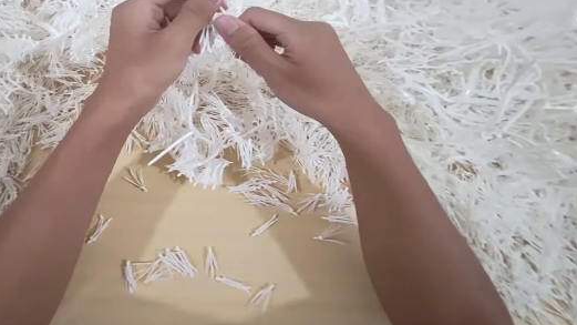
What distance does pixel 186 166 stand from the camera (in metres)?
0.311

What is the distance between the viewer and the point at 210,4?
199 millimetres

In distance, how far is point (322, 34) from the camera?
212 millimetres

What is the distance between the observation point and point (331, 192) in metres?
0.385

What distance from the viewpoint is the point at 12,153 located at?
27.0 cm

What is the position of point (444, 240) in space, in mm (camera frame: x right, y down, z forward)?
(96, 63, 302)

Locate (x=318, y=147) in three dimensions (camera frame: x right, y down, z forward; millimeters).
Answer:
(27, -21, 372)

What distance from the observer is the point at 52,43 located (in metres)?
0.247

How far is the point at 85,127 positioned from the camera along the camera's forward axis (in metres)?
0.203

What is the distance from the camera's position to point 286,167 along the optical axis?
0.374 metres

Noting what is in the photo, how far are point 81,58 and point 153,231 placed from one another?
219 mm

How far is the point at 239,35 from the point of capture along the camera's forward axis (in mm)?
207

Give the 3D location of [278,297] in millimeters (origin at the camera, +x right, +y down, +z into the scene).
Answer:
(-15, 150, 362)
